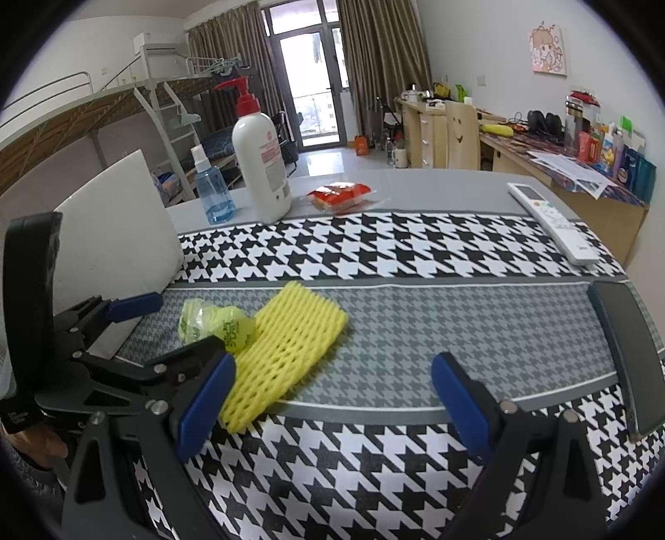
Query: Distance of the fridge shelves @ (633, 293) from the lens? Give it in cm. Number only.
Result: Not in the image.
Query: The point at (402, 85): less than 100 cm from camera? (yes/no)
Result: No.
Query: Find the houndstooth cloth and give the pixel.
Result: (374, 257)
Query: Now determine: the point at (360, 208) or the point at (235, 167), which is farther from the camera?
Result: point at (235, 167)
